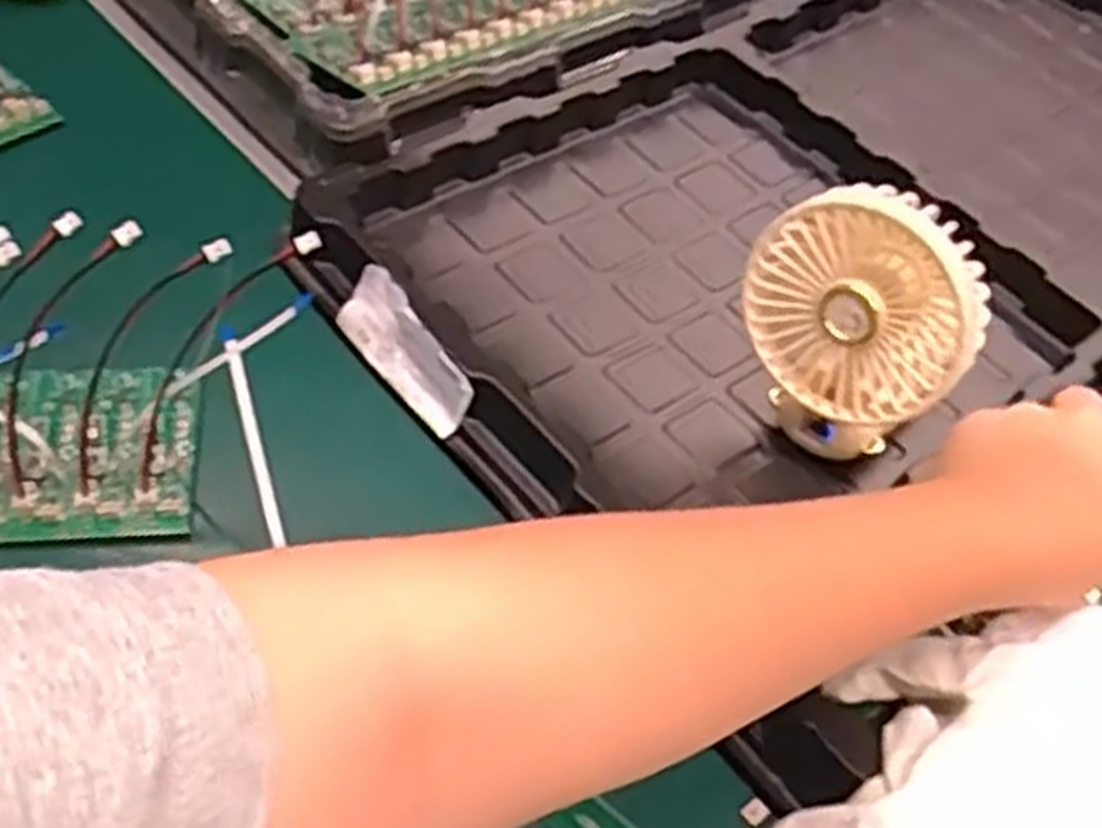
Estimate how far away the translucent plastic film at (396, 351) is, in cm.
48.3
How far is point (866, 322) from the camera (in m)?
0.426
